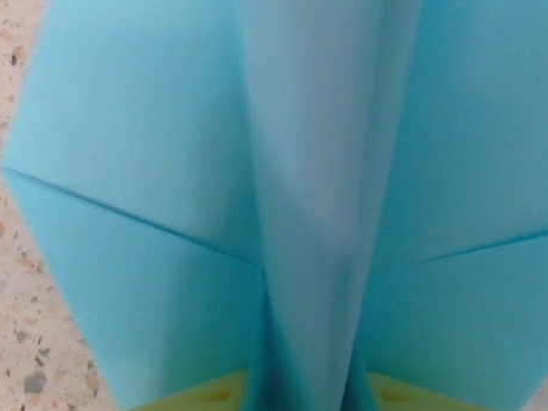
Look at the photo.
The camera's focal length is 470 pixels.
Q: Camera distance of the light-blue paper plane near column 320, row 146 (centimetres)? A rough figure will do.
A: 8 cm
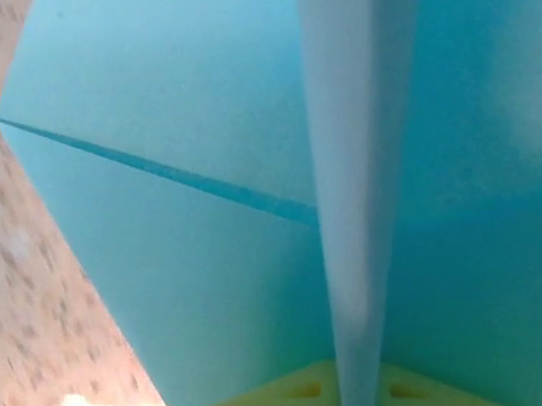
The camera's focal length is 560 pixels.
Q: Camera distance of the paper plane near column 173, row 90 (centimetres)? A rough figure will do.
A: 8 cm
